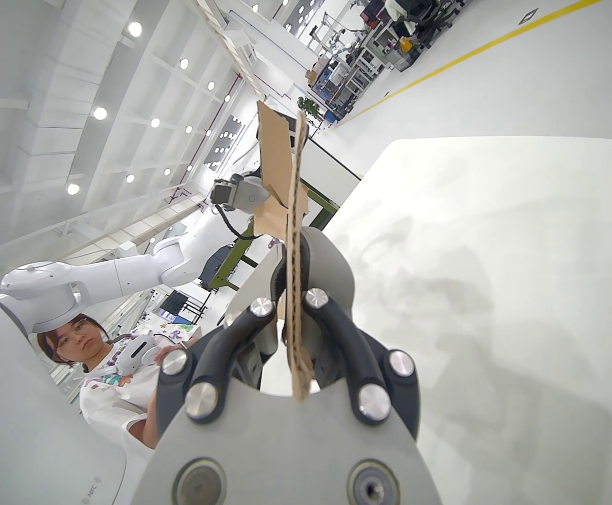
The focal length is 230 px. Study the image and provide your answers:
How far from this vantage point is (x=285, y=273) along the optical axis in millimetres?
109

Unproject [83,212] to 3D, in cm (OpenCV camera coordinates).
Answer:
(-451.9, -49.7, 436.7)

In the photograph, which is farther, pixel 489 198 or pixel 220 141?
pixel 220 141

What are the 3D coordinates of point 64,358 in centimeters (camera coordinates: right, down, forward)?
(-84.2, 43.0, 71.0)

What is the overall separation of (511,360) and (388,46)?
11.466 ft

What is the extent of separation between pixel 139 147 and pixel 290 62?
3.629 m

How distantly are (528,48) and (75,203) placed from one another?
6.561m

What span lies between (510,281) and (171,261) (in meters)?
0.588

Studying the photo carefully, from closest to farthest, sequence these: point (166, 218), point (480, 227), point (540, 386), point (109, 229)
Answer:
point (540, 386)
point (480, 227)
point (109, 229)
point (166, 218)

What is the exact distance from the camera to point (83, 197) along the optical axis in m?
4.239

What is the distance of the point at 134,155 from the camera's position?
479.8cm

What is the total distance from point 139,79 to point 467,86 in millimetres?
5135

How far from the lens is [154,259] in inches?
20.90

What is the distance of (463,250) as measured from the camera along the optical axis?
0.241 m

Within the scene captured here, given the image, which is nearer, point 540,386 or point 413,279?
point 540,386

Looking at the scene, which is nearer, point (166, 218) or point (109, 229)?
point (109, 229)

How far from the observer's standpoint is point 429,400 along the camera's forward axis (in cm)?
18.7

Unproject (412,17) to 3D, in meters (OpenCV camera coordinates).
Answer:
(1.153, -2.351, 2.295)

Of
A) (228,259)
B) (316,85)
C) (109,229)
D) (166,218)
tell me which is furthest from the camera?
(166,218)

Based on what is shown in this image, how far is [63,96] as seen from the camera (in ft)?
10.716

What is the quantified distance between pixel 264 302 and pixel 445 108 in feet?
6.672

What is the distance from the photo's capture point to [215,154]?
6226 mm

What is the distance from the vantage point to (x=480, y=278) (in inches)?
8.24
